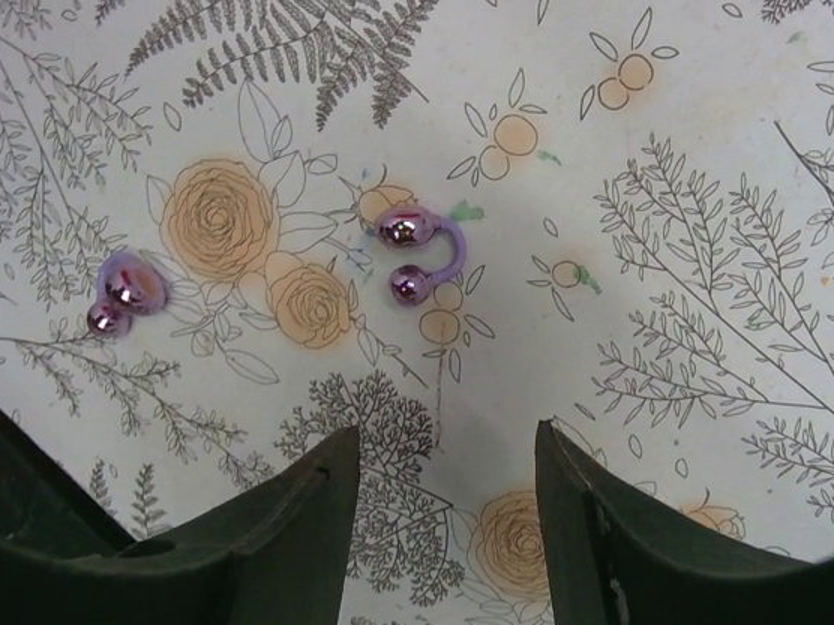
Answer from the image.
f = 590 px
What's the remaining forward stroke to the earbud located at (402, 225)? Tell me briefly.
Close to 5.9 centimetres.
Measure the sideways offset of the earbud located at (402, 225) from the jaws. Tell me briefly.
Close to 1.3 centimetres to the left.
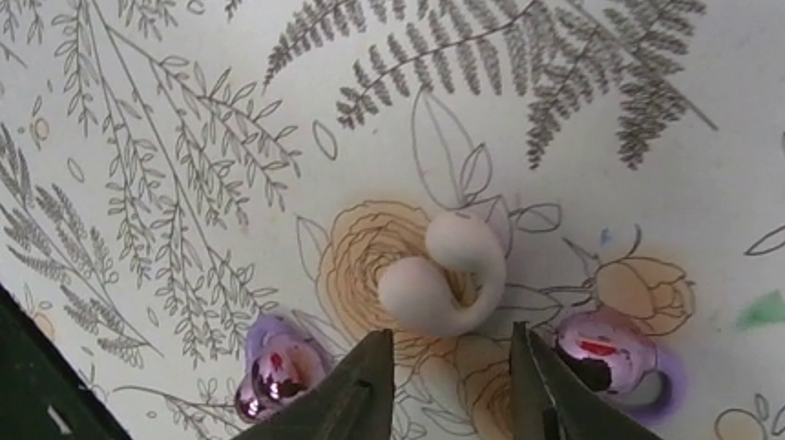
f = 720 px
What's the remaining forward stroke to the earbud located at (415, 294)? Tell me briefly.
Close to 0.9 centimetres.
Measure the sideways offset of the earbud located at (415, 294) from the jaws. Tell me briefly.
Close to 0.8 centimetres to the left.
